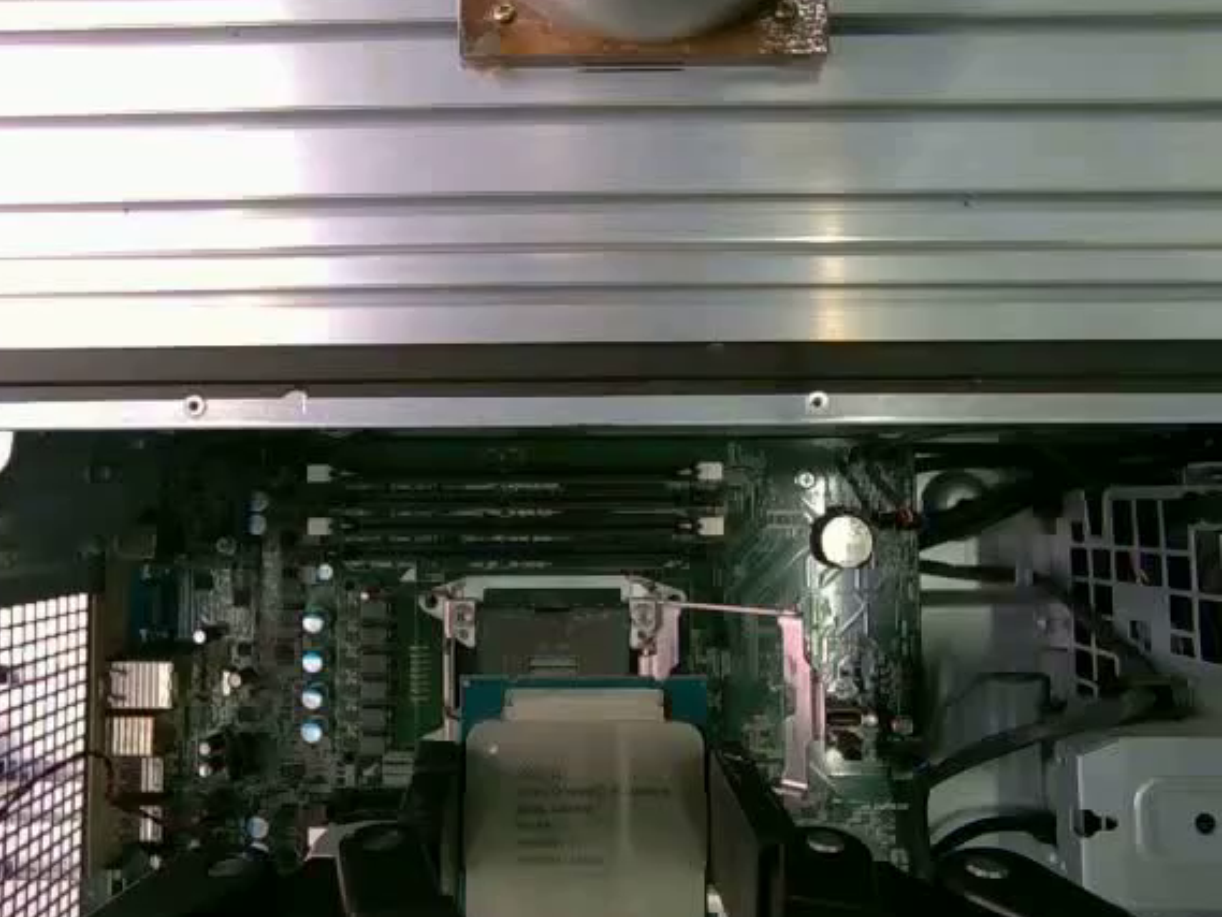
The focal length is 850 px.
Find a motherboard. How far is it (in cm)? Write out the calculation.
Position in the image: (316, 598)
Endpoints: (126, 644), (918, 649)
Size in pixels = √((918 − 126)² + (649 − 644)²) = 792 px
Real size ≈ 30.4 cm
Depth = focal length × real size / size in pixels = 850 × 30.4 / 792 = 32.6 cm
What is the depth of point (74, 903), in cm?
28.9
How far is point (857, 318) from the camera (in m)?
0.36
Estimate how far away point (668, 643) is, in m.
0.32
